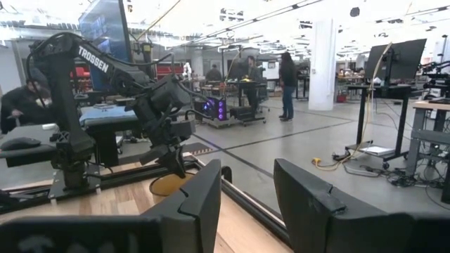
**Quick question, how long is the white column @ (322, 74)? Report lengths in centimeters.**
220.4 centimeters

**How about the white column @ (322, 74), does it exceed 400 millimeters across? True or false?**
true

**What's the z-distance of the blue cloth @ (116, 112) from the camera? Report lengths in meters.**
1.150 meters

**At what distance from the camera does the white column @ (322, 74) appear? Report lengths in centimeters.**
581.4 centimeters

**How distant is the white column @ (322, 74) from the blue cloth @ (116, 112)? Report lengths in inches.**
224.5 inches

